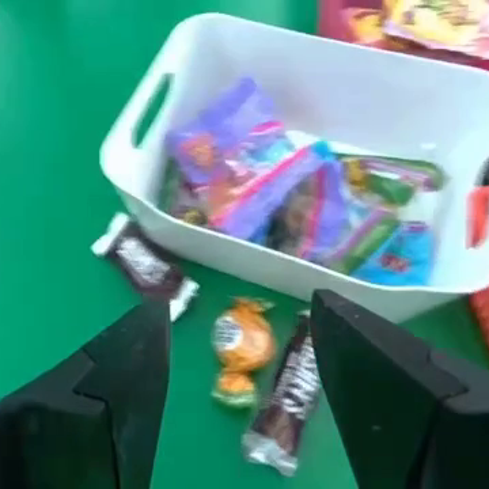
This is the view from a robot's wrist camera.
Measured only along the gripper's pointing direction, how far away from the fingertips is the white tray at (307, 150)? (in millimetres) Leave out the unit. 153
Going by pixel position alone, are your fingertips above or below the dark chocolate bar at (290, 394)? Above.
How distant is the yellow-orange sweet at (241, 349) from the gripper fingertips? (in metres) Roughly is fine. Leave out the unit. 0.13
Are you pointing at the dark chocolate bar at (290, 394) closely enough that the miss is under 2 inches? No.
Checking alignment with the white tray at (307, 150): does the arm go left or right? right
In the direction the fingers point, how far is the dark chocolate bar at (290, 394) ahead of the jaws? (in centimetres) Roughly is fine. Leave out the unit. 9
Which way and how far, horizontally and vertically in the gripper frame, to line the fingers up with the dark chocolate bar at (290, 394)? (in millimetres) 41 to the right; 99 down
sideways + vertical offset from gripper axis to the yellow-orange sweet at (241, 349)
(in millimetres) 15 to the right; 77 down
